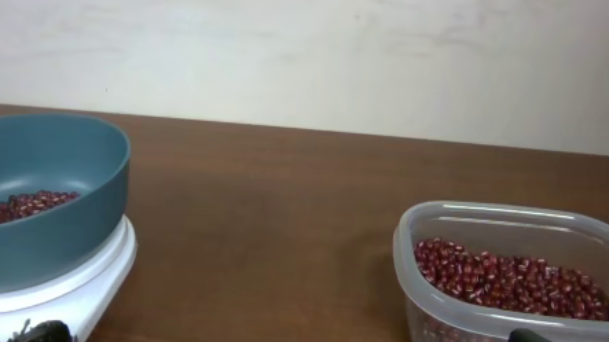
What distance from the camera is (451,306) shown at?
0.241m

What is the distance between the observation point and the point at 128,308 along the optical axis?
1.053ft

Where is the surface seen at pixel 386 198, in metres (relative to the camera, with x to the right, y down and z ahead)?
(0.088, 0.030, 0.479)

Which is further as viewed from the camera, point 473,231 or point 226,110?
point 226,110

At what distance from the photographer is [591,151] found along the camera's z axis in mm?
606

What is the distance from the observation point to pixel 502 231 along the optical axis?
331mm

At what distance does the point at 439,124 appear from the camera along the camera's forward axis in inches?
24.01

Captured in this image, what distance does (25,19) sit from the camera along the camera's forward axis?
1.957 ft

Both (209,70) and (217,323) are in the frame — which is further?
(209,70)

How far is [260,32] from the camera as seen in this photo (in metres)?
0.576

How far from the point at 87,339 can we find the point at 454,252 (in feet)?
0.863

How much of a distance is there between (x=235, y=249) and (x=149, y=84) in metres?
0.341

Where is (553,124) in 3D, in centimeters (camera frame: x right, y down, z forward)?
(32.6, -6.1, 59.4)

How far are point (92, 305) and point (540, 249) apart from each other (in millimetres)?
321

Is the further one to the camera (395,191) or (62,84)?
(62,84)

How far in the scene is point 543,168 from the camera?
1.847 feet

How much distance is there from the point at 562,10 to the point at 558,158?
0.184 m
